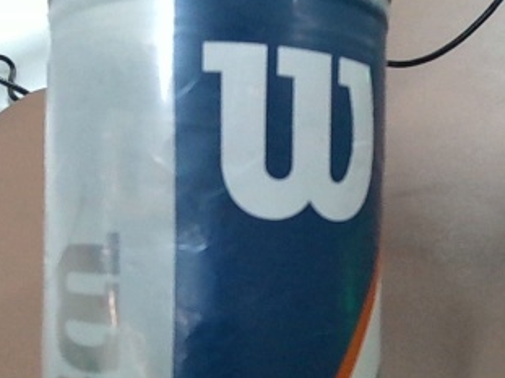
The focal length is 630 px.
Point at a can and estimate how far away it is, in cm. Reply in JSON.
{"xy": [215, 141], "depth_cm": 10.6}
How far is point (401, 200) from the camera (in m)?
0.457
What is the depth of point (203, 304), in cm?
10.5
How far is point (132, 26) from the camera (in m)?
0.107
